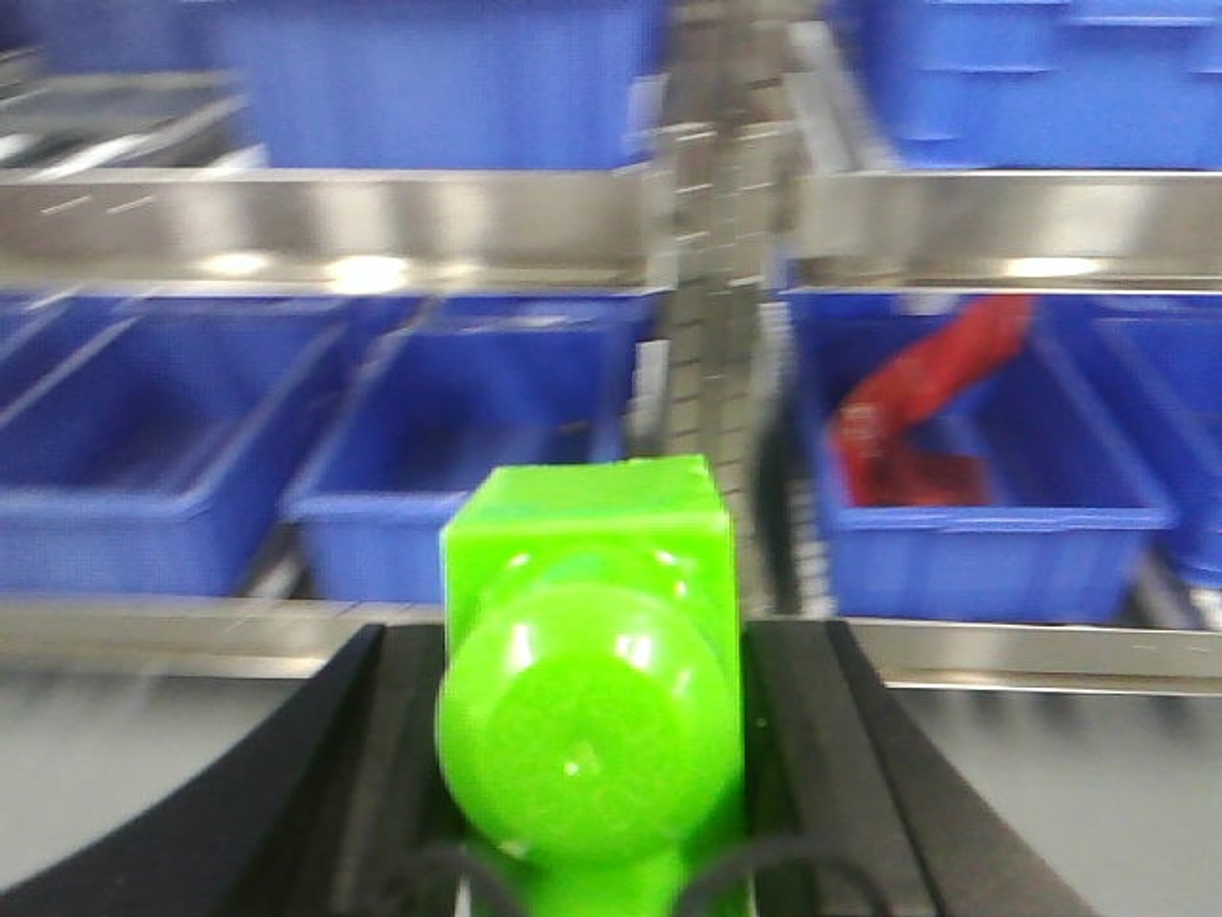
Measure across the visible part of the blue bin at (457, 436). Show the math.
Real span ≈ 39.0 cm
Opposite edges: (307, 557), (592, 329)
Span in pixels = √((592 - 307)² + (557 - 329)²) = 365 px
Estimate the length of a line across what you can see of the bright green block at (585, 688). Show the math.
Real span ≈ 3.0 cm
Opposite edges: (442, 693), (740, 684)
Span in pixels = √((740 - 442)² + (693 - 684)²) = 298 px
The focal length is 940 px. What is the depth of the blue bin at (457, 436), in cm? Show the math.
Depth = focal length · real span / span in pixels = 940 · 39.0 / 365 = 100.4 cm
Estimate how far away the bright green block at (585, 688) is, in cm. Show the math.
Depth = focal length · real span / span in pixels = 940 · 3.0 / 298 = 9.5 cm
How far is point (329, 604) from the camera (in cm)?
99.6
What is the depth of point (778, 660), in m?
0.103
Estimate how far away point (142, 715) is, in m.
1.171
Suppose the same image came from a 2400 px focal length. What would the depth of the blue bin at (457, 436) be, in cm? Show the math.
Depth = focal length · real span / span in pixels = 2400 · 39.0 / 365 = 256.4 cm
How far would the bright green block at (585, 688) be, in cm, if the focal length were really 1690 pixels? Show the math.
Depth = focal length · real span / span in pixels = 1690 · 3.0 / 298 = 17.0 cm
